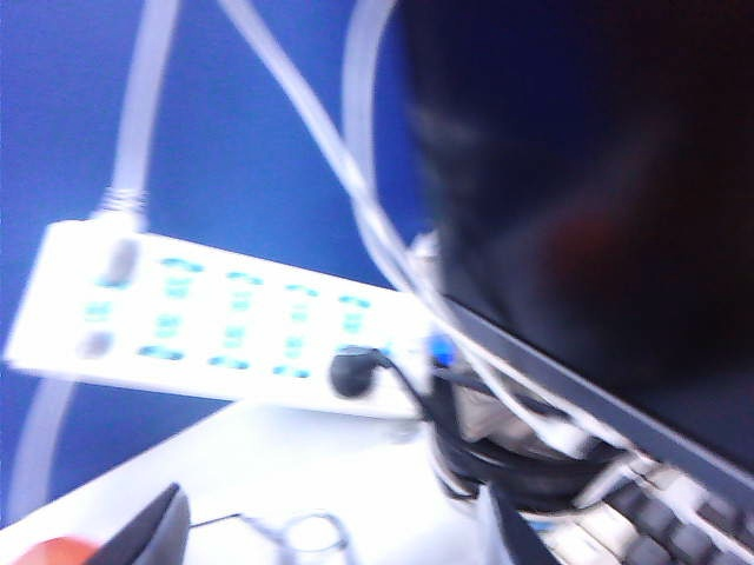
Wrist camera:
lateral move to align with the white power strip (millimetres) = left: 135
end effector to the white power strip axial (millimetres) = 234
